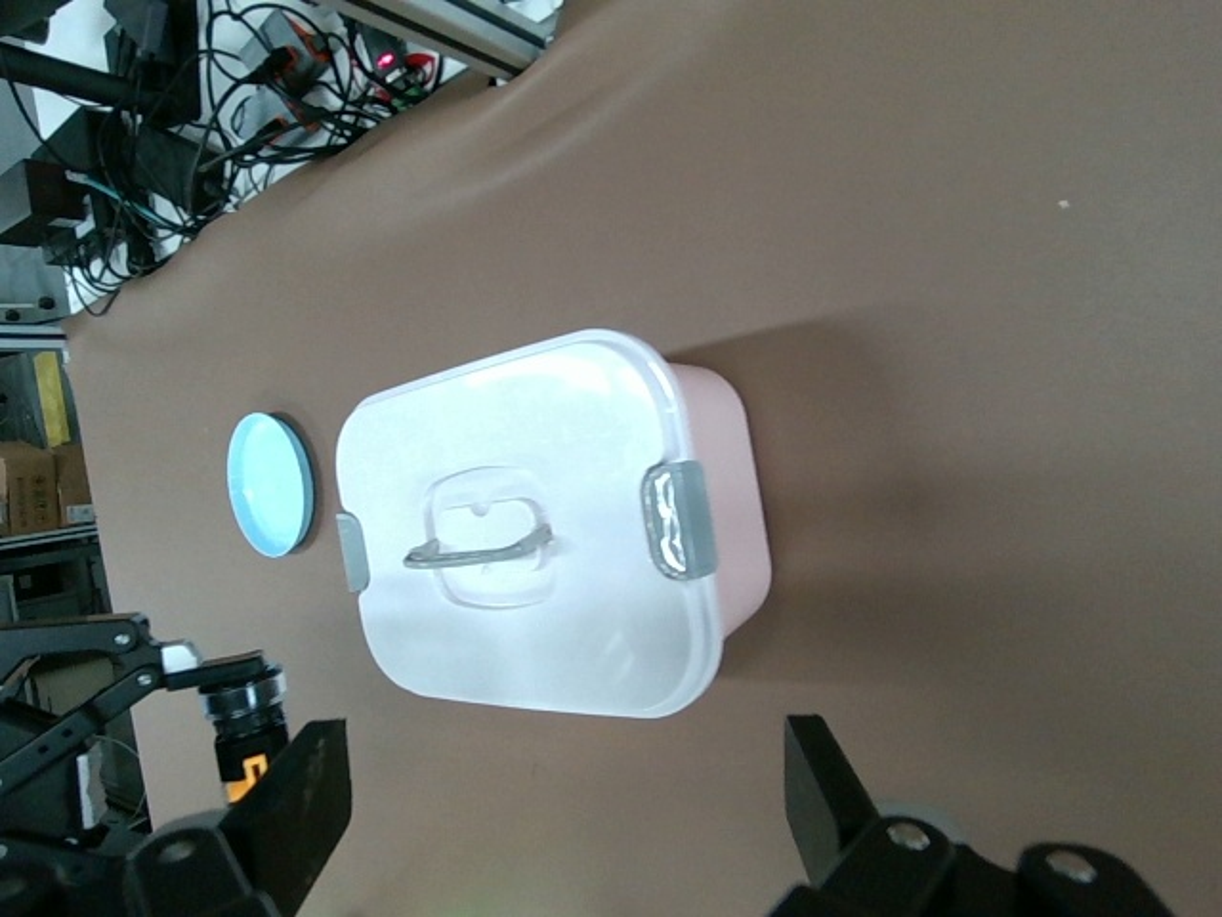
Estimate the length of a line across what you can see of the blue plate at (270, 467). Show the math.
Actual size ≈ 18.8 cm
Edges: (270, 415), (270, 556)
Size in pixels = 556 - 415 = 141 px
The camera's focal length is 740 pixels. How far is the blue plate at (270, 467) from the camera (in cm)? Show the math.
Depth = focal length · actual size / size in pixels = 740 · 18.8 / 141 = 98.7 cm
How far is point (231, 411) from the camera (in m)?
1.012
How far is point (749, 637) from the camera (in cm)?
56.9
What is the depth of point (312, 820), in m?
0.131
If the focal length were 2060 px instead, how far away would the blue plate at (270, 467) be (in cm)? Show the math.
Depth = focal length · actual size / size in pixels = 2060 · 18.8 / 141 = 274.7 cm
